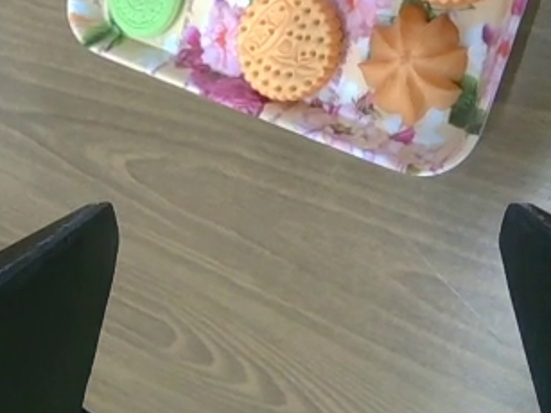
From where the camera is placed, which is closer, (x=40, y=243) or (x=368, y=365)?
(x=40, y=243)

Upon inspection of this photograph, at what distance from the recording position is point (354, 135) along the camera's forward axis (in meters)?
0.274

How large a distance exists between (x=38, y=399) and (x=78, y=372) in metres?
0.016

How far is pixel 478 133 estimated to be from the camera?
243 millimetres

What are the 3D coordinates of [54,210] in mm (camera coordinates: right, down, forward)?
(-120, 2, 391)

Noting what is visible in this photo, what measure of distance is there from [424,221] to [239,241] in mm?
91

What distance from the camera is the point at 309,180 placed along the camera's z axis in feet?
0.990

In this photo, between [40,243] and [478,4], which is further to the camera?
[478,4]

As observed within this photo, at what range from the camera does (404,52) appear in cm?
25.2

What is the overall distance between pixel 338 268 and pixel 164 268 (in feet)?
0.318

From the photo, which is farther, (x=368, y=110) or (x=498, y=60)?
(x=368, y=110)

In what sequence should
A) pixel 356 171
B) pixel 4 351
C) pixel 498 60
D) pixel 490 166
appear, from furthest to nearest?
pixel 356 171 → pixel 490 166 → pixel 498 60 → pixel 4 351

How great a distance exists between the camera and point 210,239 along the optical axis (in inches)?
13.23

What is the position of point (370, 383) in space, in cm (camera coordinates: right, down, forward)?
(4.1, 7.4, 30.3)

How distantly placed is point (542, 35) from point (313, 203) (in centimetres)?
11.7

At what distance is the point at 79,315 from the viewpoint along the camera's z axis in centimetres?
12.8

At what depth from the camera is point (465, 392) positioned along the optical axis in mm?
281

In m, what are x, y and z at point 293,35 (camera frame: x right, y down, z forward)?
(0.007, -0.069, 0.277)

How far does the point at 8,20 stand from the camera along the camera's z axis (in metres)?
0.387

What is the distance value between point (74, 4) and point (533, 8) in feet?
0.704

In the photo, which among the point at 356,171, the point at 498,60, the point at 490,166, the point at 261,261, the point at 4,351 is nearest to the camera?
the point at 4,351

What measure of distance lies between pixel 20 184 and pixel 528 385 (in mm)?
286

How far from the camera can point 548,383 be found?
0.127 meters
